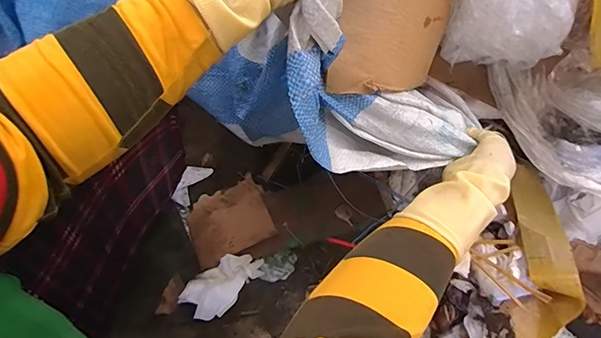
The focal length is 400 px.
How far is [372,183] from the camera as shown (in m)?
0.750

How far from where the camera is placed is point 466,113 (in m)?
0.563

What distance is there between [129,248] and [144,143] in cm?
11.8

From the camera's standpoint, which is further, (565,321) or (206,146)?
(206,146)

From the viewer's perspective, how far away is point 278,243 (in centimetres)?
73.6

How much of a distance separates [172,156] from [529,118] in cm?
52.0

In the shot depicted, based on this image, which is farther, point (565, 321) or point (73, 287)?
point (565, 321)

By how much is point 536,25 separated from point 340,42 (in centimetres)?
27.1

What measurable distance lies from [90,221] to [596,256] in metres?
0.660

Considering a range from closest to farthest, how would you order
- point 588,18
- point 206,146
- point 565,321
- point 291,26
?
1. point 291,26
2. point 588,18
3. point 565,321
4. point 206,146

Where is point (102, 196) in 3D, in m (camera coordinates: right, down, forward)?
(-0.181, 0.025, 0.370)

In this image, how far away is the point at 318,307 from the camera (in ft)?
1.185

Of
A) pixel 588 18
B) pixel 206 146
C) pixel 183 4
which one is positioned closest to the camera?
pixel 183 4

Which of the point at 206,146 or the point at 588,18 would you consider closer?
the point at 588,18

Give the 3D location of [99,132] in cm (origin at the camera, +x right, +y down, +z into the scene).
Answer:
(-14.7, -2.7, 29.6)

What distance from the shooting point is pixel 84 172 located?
302mm

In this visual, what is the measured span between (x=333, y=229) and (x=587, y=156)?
42.0cm

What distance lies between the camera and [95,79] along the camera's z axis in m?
0.284

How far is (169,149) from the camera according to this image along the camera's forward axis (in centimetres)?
40.5

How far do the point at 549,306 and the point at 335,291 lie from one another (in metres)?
0.459

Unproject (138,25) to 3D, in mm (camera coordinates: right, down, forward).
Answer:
(-116, -103, 288)

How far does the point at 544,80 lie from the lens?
60.6cm

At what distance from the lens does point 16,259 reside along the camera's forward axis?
355 mm
